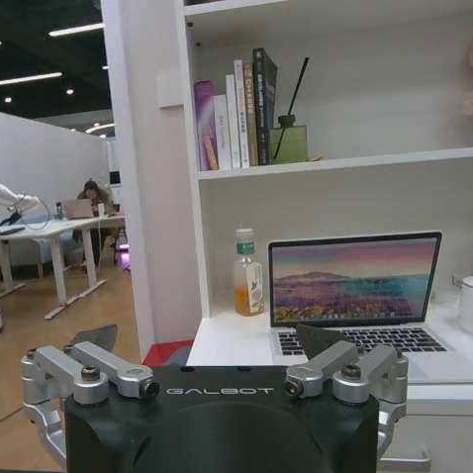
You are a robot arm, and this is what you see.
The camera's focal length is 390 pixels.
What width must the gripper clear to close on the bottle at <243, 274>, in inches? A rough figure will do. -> Roughly 3 inches.
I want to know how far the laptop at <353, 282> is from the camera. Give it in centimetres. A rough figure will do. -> Roughly 73 centimetres.
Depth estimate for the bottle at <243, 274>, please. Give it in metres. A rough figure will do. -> Roughly 0.90 metres.
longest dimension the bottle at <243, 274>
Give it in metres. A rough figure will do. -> Roughly 0.21 metres.
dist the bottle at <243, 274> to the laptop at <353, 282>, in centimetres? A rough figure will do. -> Roughly 25 centimetres.
